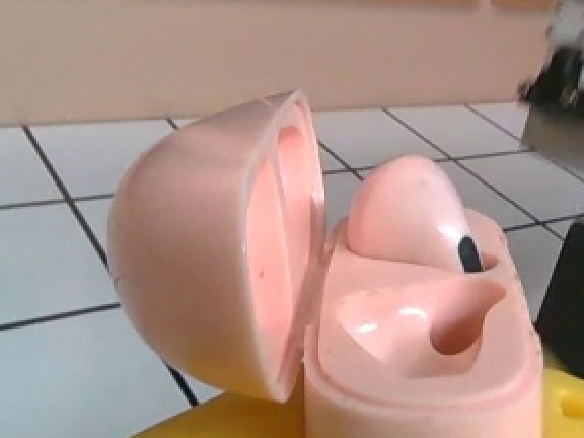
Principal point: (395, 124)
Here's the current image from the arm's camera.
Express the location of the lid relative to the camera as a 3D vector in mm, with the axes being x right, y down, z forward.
(-13, 8, 60)
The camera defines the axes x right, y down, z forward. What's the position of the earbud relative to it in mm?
(1, 9, 84)
